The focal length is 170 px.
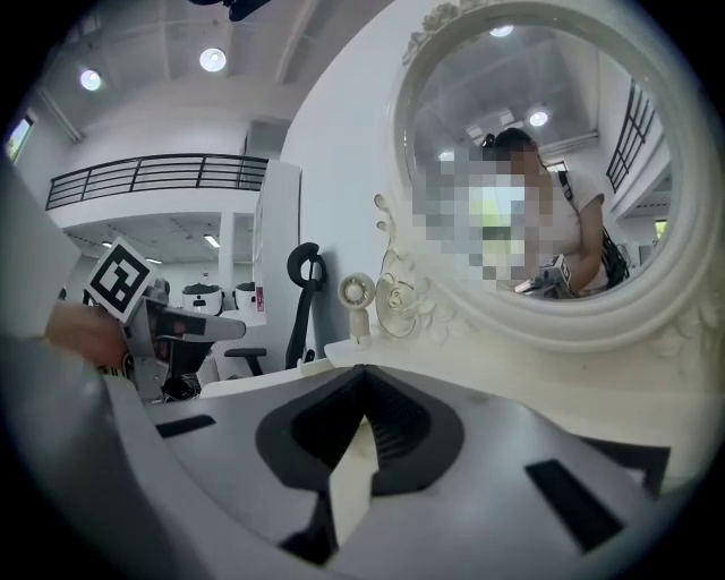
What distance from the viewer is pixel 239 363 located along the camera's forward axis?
0.887 meters

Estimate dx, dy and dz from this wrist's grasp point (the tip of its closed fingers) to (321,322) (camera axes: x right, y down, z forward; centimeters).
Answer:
(-20.6, 12.9, 70.8)

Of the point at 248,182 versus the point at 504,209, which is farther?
the point at 248,182

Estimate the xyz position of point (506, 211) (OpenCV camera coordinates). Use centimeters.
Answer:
(20.1, -10.5, 19.0)

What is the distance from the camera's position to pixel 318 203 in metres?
0.798

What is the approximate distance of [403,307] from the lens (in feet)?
0.999

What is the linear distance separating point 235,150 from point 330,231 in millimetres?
4185

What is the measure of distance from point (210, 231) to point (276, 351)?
3.744 meters

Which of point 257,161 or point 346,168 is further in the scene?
point 257,161

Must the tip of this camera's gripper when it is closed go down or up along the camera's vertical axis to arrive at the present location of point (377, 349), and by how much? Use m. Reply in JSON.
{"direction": "down", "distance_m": 0.083}

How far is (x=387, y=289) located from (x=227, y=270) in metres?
3.136

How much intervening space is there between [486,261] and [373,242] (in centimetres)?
28.8

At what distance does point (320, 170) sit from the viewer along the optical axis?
0.791m

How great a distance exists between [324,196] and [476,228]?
0.699 m

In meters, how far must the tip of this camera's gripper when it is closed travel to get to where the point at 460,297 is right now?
0.186

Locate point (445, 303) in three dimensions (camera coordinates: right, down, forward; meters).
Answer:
(0.127, 0.028, 0.253)

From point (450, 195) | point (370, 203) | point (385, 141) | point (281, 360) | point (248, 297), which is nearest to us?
point (450, 195)

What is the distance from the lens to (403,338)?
33.4 cm

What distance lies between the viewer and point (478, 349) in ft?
0.690

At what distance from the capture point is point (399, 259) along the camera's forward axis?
12.87 inches

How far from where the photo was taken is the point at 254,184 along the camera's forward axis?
281.4 centimetres

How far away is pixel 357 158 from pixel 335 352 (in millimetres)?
570

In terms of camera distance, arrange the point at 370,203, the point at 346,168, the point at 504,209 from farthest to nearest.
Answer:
the point at 346,168
the point at 370,203
the point at 504,209

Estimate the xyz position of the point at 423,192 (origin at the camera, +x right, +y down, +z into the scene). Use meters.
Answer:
(0.110, -0.176, 0.290)

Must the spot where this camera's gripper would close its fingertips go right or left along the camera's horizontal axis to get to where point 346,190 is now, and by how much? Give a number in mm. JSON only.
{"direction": "left", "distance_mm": 59}

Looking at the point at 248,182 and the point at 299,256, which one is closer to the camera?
the point at 299,256

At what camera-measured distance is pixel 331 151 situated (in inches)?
26.02
